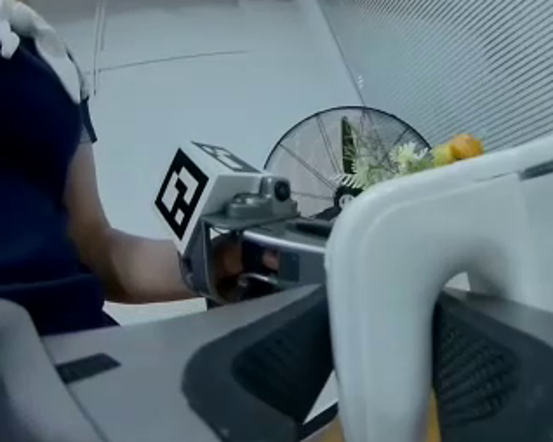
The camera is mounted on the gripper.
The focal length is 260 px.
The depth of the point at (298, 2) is 141.8 centimetres.
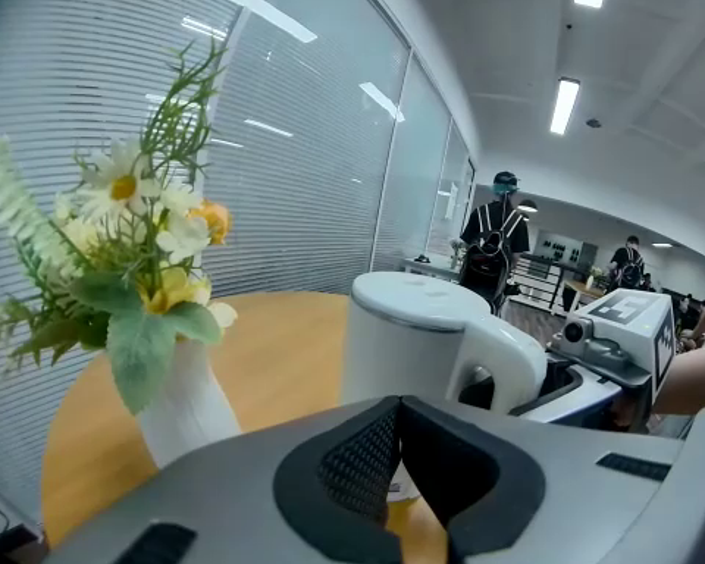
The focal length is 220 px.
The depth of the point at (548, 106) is 178.6 centimetres.
